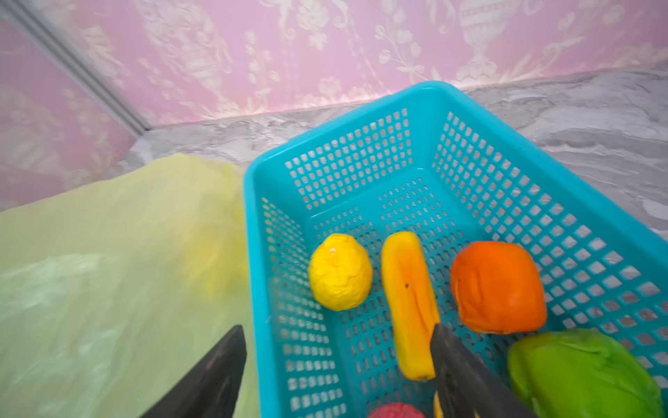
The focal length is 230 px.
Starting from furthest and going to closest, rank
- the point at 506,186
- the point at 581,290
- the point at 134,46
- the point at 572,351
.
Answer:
1. the point at 134,46
2. the point at 506,186
3. the point at 581,290
4. the point at 572,351

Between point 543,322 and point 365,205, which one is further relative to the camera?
point 365,205

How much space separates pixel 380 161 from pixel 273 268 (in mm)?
196

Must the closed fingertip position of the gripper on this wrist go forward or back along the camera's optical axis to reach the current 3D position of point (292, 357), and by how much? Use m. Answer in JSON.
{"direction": "forward", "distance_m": 0.083}

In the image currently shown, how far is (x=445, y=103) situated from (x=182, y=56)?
1.816 feet

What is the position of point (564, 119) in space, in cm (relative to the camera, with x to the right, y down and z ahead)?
(32.6, -11.2, 33.4)

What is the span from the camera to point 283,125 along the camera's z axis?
50.5 centimetres

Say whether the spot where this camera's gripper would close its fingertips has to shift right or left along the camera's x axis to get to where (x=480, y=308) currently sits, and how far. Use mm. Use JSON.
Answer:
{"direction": "right", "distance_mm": 118}

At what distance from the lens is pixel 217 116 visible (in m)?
0.62

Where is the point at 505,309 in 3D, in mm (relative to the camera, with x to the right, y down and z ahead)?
(128, 75, 177)

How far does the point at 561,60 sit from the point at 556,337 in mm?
437

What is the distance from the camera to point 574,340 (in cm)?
16.2

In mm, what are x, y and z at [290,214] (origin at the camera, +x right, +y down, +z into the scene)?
(-61, 13, 314)

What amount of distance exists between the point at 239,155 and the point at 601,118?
0.59m

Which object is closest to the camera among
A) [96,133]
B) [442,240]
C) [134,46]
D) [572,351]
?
[572,351]

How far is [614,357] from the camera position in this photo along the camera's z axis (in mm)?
152

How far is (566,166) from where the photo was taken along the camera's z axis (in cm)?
29.5

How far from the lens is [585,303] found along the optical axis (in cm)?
18.0

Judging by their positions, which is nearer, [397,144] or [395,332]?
[395,332]

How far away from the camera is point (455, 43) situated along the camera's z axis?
395mm

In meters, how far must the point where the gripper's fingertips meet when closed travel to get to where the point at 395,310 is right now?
0.13

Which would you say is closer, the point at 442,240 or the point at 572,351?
the point at 572,351

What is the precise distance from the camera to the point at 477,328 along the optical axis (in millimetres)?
196

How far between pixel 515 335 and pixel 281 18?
21.01 inches

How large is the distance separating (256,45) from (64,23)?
43.6 centimetres

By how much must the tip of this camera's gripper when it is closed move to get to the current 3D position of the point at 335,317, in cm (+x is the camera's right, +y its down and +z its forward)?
(0.1, 6.8, 16.6)

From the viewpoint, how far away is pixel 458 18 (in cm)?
36.9
